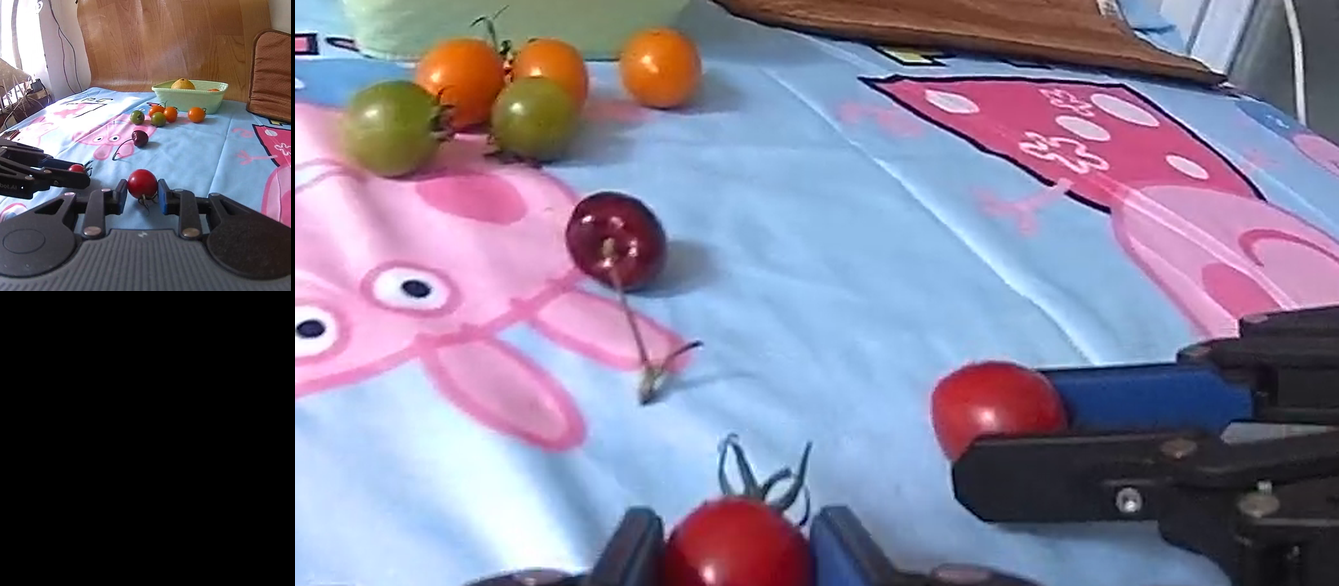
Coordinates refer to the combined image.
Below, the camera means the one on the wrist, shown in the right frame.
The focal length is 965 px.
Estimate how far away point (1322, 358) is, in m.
0.19
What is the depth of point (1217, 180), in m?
0.44
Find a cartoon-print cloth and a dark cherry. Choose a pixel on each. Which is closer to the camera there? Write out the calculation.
Cartoon-print cloth: pixel (856, 247), depth ~ 29.1 cm
Dark cherry: pixel (615, 241), depth ~ 23.8 cm
Comparison: 23.8 < 29.1
Answer: dark cherry
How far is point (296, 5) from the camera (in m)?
0.39
